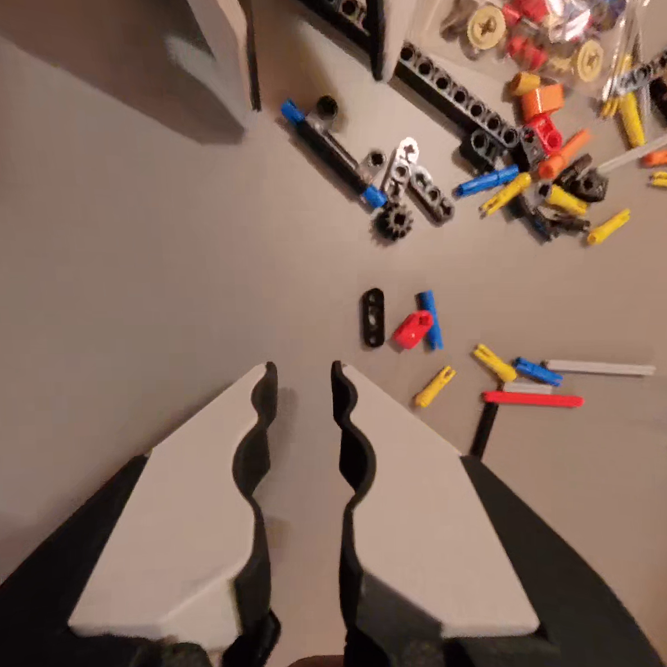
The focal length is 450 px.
farther from lens, the surface at [96, 521] or the surface at [453, 189] = surface at [453, 189]
range the surface at [622, 581] to the surface at [4, 226] (centimetres) = 30.6
camera range to the surface at [4, 226] (centimetres) = 15.3
depth reading for the surface at [662, 45] (centimetres) = 21.6
Euclidean distance the surface at [132, 590] to the surface at [4, 417] (centimetres) = 12.5
true distance the surface at [96, 521] to the surface at [453, 189] (centimetres) = 17.3
